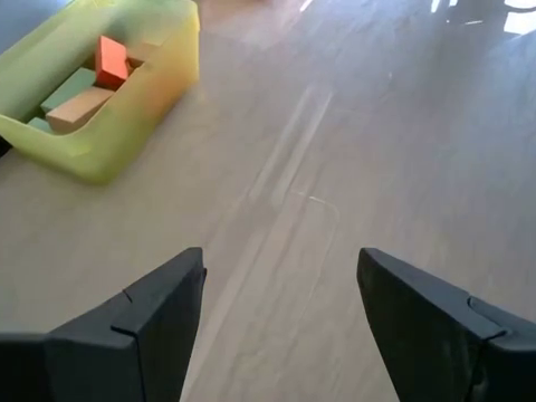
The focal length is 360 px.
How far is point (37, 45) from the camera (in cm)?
32.4
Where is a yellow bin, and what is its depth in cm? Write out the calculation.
Position in the image: (3, 93)
Opposite edges: (47, 21), (153, 128)
Span in pixels = sqrt((153 - 47)^2 + (128 - 21)^2) = 151 px
Physical span ≈ 14.0 cm
Depth = focal length * physical span / span in pixels = 360 * 14.0 / 151 = 33.4 cm
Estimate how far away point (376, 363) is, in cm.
21.7
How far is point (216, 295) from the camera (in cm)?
24.7
